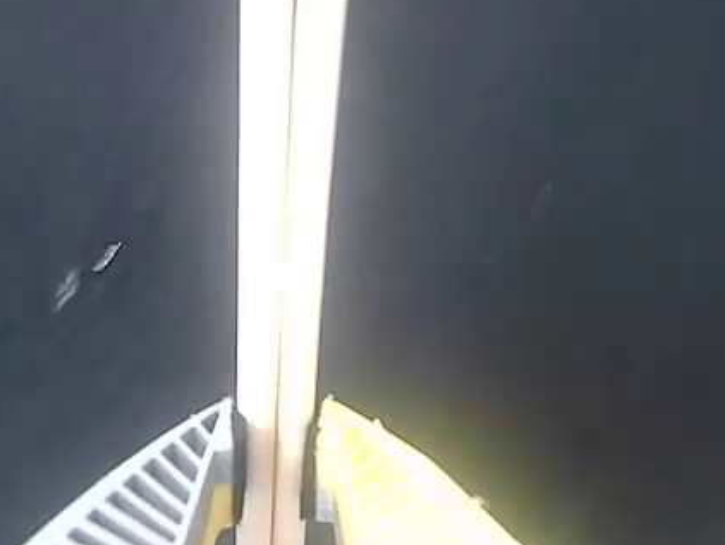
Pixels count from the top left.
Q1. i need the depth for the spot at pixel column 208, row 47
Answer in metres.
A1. 0.340 metres.

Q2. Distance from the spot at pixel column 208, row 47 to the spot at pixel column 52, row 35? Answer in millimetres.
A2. 67 millimetres.

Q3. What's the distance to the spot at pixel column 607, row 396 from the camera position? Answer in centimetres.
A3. 30.3 centimetres.

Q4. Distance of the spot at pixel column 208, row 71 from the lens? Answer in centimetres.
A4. 33.6 centimetres.

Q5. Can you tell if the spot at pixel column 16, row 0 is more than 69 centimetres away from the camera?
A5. No.

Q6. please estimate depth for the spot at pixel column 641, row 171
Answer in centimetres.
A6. 33.8 centimetres.

